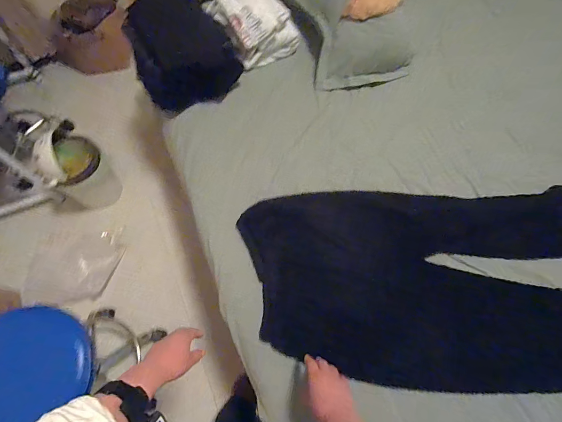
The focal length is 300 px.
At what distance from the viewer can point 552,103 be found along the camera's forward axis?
1.19 metres

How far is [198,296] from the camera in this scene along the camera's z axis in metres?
1.28

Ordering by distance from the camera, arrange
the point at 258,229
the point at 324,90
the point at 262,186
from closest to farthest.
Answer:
the point at 258,229, the point at 262,186, the point at 324,90

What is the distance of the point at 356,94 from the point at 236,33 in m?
0.47

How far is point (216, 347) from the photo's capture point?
1.16 metres

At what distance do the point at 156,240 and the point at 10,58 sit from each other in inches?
54.32

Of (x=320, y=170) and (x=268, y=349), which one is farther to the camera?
(x=320, y=170)

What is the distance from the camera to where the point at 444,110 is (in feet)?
3.48

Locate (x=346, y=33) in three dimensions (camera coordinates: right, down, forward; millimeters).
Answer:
(221, -602, 1048)

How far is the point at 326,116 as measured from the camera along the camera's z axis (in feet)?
3.44

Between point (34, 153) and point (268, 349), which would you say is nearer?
point (268, 349)

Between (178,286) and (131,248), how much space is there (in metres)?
0.28

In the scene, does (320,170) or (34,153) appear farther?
(34,153)

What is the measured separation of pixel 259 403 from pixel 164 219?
3.072 feet

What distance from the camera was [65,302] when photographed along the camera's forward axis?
117.5 centimetres

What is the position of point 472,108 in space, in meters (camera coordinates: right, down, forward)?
(0.645, -0.348, 1.059)

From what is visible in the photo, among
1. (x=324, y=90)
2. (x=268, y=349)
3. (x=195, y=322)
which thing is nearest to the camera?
(x=268, y=349)

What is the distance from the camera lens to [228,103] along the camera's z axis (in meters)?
1.04

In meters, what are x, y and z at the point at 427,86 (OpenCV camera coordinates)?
(0.529, -0.452, 1.130)

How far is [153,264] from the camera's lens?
1323 mm

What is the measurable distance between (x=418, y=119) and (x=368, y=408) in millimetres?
893

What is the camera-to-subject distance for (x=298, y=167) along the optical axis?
0.98 m

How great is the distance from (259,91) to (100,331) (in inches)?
44.18
